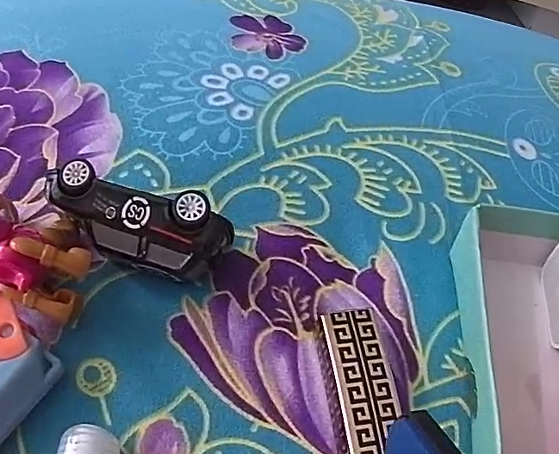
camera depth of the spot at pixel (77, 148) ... 228 mm.
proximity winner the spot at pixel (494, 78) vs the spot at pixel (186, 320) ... The spot at pixel (186, 320).
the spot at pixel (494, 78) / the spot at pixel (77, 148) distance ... 246 mm.
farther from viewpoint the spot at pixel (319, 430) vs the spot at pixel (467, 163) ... The spot at pixel (467, 163).
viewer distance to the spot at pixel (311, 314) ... 195 mm.
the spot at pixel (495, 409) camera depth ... 145 mm.
